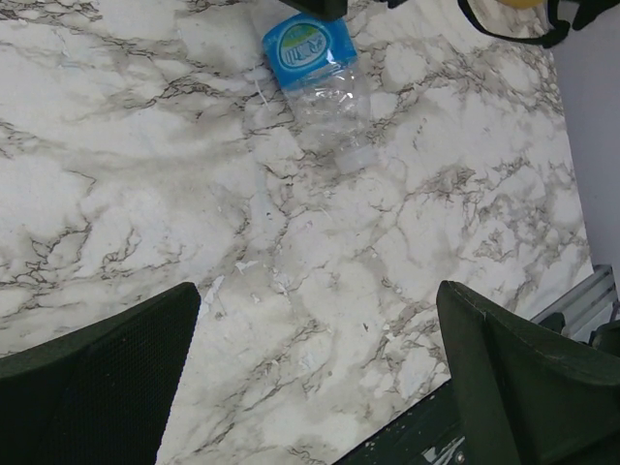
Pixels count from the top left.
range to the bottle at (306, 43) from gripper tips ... 215 mm.
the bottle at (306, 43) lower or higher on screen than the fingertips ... Higher.
